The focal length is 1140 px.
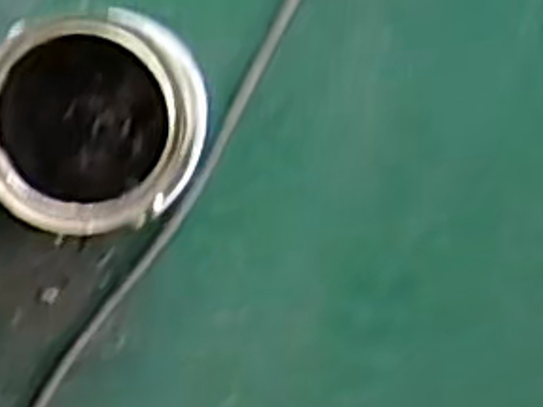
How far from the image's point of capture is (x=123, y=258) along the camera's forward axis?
0.99 metres

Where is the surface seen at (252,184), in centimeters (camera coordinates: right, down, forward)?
(-1.6, -1.6, 96.5)

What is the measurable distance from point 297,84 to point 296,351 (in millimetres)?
235

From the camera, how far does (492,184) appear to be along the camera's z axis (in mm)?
991

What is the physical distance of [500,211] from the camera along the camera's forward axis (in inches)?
39.15

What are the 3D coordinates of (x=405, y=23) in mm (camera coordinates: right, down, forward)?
(111, -150, 971)

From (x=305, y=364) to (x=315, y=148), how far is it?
0.19m

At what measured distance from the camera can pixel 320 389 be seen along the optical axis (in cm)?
103.4

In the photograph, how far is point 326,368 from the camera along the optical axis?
1031mm

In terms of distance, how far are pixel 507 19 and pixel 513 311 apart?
24.3 centimetres

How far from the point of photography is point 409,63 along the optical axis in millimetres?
976

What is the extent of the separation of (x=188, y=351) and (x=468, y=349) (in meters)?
0.24

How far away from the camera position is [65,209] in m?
0.83

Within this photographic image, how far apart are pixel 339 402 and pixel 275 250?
0.505 ft

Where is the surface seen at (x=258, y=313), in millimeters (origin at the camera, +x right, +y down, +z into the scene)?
(-12, 94, 1001)

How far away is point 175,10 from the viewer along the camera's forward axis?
96.2 centimetres

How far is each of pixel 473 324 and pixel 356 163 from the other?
0.17 m

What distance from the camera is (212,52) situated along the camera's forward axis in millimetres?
958
